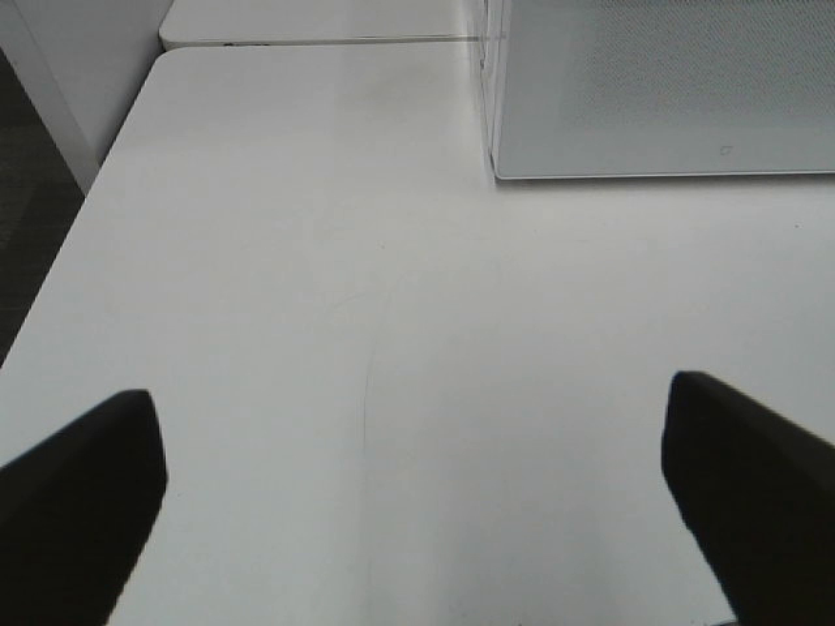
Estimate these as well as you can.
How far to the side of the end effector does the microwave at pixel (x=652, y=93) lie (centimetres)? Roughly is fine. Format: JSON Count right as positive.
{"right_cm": 18}
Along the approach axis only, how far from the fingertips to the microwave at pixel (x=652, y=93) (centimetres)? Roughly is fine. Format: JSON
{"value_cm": 39}
